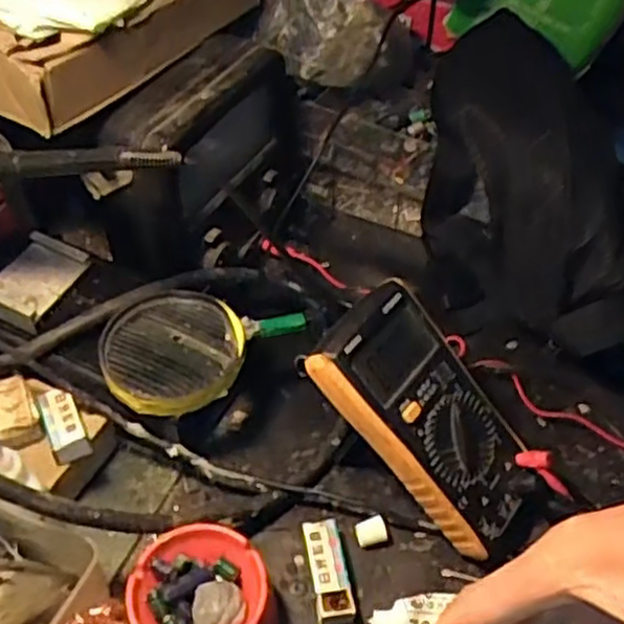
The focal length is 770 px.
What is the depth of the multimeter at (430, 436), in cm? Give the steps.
Endpoints: (342, 315), (516, 517)
Real span ≈ 16.7 cm
Span in pixels = √((516 − 342)² + (517 − 315)²) = 267 px
Distance = focal length × real span ÷ span in pixels = 770 × 16.7 ÷ 267 = 48.2 cm
